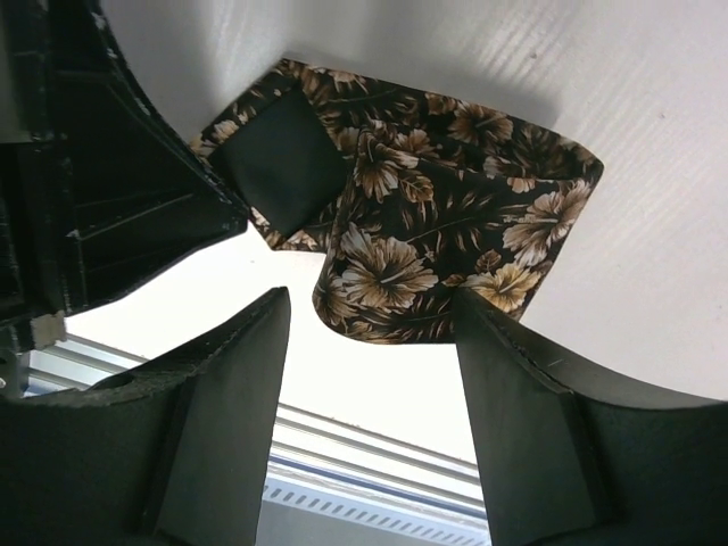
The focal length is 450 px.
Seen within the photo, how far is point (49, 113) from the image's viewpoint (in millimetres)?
102

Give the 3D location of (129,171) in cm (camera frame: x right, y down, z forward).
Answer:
(-7.5, -3.1, 13.3)

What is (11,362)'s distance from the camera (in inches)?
9.45

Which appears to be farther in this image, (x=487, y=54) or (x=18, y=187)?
(x=487, y=54)

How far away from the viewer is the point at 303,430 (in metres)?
0.283

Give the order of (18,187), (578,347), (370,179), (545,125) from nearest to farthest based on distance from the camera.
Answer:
(18,187), (370,179), (545,125), (578,347)

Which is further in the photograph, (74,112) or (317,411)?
(317,411)

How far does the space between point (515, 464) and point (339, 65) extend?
14.4 centimetres

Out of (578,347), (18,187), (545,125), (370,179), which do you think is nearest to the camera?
(18,187)

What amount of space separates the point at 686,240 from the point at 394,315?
15.2cm

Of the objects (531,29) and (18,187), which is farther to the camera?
(531,29)

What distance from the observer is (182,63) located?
16.4 cm

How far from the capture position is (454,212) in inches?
5.32

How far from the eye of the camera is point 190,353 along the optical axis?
0.310 feet

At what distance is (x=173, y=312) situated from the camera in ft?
0.759

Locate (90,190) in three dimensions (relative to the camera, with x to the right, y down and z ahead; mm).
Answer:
(-82, -24, 126)

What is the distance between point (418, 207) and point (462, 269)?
0.027 m

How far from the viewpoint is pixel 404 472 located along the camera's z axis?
1.016 ft

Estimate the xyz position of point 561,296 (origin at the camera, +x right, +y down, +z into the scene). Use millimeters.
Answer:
(94, 12, 223)

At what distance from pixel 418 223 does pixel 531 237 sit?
39mm

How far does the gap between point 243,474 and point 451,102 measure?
0.134 metres

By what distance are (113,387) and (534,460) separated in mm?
76

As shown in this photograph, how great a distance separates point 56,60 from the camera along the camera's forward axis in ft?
0.341
